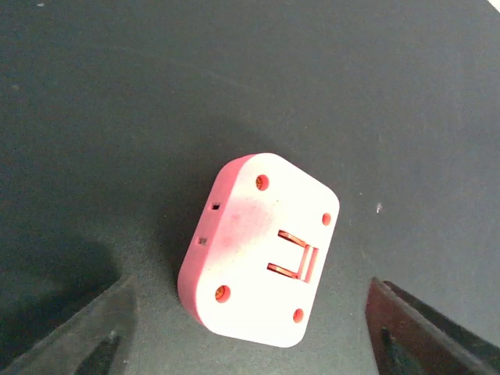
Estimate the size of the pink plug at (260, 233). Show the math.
Actual size ~ 6.4 cm
Opposite edges: (232, 337), (282, 158)
Size in the image = sqrt((282 - 232)**2 + (337 - 158)**2) = 186 px
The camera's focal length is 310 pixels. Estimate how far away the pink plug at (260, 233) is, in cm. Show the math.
Distance = focal length * actual size / size in the image = 310 * 6.4 / 186 = 10.7 cm
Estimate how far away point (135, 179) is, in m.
0.101
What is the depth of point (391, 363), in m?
0.080
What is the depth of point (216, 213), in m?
0.104
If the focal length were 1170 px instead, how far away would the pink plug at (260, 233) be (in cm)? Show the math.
Distance = focal length * actual size / size in the image = 1170 * 6.4 / 186 = 40.3 cm
